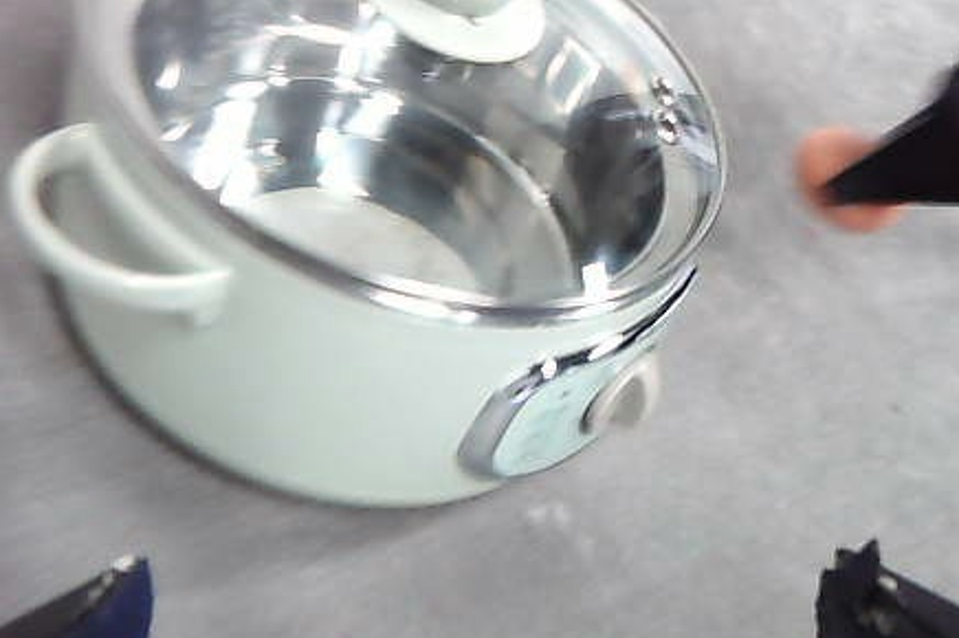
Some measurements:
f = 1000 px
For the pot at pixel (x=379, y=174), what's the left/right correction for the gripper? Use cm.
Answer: 5 centimeters left
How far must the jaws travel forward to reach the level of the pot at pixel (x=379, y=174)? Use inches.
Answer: 15 inches
